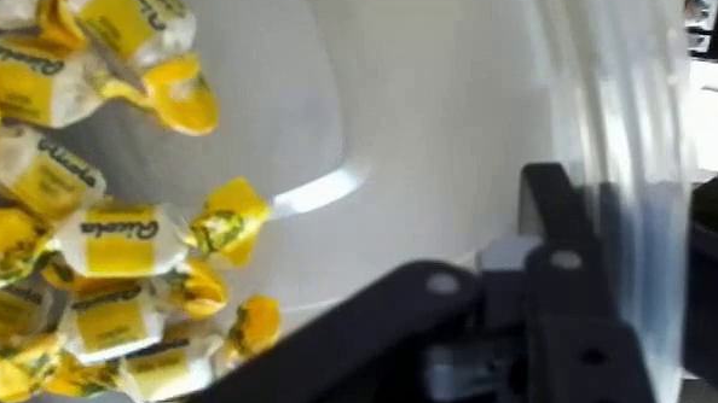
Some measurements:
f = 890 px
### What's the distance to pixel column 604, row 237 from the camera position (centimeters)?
Approx. 14.8 centimeters

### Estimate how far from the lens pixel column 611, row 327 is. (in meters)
Approx. 0.102 meters

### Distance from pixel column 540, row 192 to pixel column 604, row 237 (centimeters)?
Approx. 1.4 centimeters

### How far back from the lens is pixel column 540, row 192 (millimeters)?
Approx. 154 millimeters

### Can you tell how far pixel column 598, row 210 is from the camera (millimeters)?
Approx. 152 millimeters

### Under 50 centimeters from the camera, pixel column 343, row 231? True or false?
True

